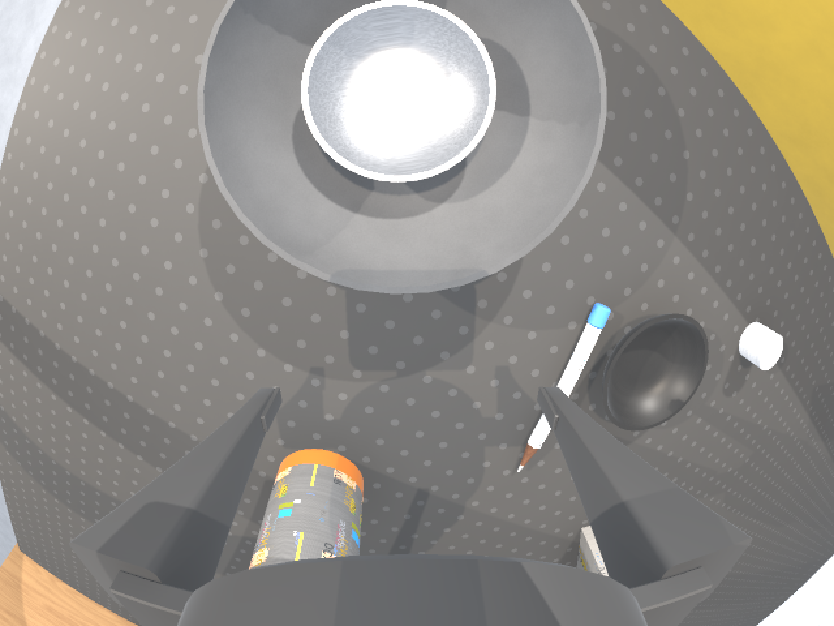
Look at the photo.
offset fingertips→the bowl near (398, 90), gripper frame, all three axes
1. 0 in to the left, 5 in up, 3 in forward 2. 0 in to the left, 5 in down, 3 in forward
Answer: 1
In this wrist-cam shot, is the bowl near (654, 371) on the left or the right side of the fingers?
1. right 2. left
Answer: 1
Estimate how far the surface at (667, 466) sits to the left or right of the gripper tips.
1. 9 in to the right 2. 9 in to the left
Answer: 1
